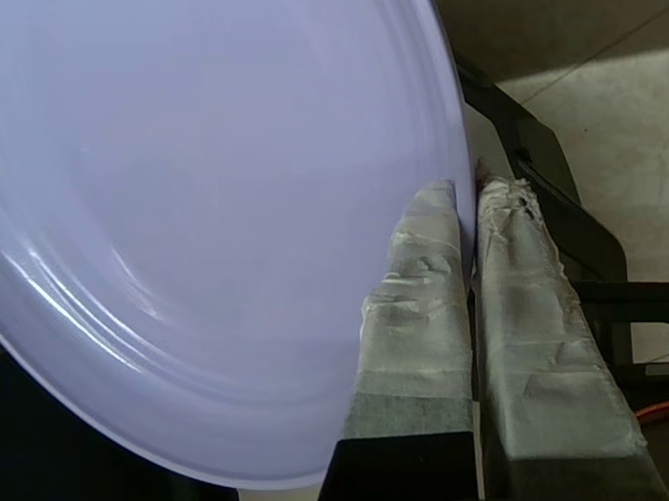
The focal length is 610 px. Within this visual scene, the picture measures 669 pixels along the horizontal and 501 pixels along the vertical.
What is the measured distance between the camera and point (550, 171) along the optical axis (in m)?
0.48

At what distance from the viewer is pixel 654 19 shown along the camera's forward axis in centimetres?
53.3

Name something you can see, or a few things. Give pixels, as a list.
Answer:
- lavender dish (167, 168)

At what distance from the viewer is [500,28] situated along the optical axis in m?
0.60

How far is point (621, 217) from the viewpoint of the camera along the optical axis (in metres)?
0.63

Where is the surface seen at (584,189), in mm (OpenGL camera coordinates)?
(268, 65, -633)

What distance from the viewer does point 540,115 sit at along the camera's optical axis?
619 mm

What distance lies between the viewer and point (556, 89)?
601 millimetres

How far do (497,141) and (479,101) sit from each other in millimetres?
31

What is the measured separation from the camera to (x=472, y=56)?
624 mm

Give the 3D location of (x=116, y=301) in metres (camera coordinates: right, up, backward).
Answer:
(-0.070, -0.017, -0.212)

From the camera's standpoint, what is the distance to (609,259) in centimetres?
43.5
